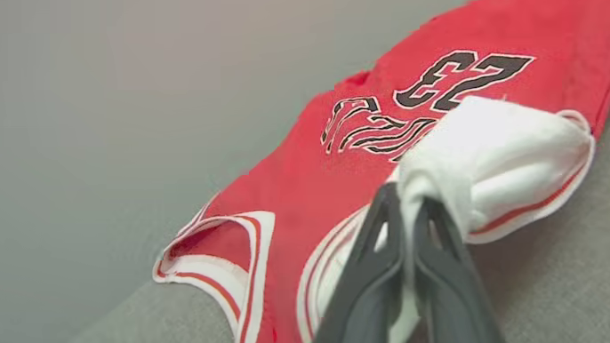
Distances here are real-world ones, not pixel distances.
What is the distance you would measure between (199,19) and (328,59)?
0.155m

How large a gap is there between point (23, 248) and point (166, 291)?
0.289 m

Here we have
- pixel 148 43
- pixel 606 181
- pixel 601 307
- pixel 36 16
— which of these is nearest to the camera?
pixel 601 307

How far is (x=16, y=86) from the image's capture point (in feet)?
1.422

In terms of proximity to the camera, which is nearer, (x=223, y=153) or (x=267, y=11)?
(x=267, y=11)

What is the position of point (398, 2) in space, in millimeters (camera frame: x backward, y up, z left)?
(-543, 218, -119)

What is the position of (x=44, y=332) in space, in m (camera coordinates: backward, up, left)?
(-0.564, -0.189, 0.300)

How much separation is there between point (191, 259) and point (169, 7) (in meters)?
0.264

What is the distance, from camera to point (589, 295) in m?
0.169

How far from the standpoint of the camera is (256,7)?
0.480 m

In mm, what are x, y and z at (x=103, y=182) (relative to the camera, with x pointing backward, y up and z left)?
(-507, -12, 210)

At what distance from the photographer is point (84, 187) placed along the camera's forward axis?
1.648 feet

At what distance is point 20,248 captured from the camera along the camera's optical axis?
0.505 metres

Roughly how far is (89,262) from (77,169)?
4.72 inches

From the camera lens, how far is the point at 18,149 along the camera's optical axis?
0.459m

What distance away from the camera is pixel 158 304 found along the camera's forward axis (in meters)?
0.294

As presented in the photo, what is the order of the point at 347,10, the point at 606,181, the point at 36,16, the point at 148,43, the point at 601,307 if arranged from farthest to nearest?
the point at 347,10
the point at 148,43
the point at 36,16
the point at 606,181
the point at 601,307

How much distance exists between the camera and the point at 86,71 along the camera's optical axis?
0.449 metres

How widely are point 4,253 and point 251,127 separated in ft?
0.926

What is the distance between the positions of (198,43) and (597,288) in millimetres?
428

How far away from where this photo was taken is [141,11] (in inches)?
17.40

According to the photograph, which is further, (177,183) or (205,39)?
(177,183)

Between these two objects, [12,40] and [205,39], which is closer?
[12,40]
